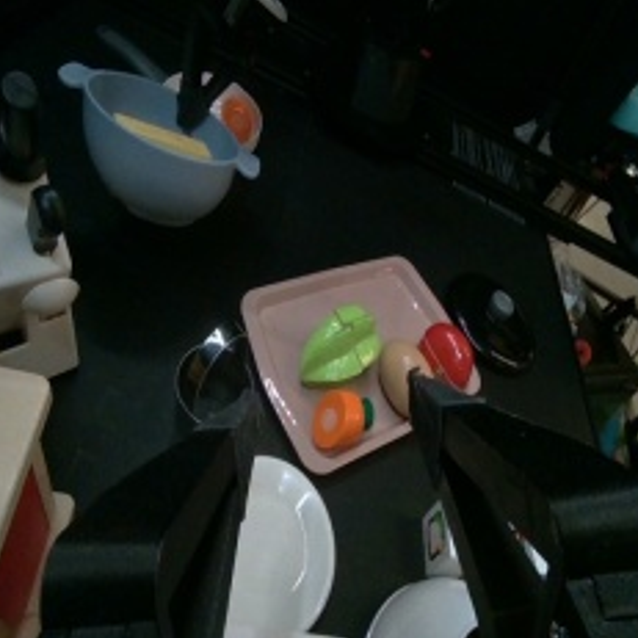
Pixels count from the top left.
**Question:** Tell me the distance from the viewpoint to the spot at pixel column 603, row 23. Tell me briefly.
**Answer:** The camera is 70.8 centimeters from the spot at pixel column 603, row 23.

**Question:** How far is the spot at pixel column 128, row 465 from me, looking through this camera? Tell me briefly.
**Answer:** It's about 33.2 centimeters away.

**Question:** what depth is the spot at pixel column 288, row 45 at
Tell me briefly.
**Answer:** About 75.7 centimeters from the camera.

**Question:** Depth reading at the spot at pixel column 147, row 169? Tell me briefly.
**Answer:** The spot at pixel column 147, row 169 sits about 37.1 centimeters away.

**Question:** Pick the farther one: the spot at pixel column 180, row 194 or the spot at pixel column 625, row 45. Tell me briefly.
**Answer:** My answer is the spot at pixel column 625, row 45.

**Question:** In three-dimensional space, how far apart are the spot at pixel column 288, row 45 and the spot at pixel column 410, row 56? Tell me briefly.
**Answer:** Best guess: 22.4 centimeters.

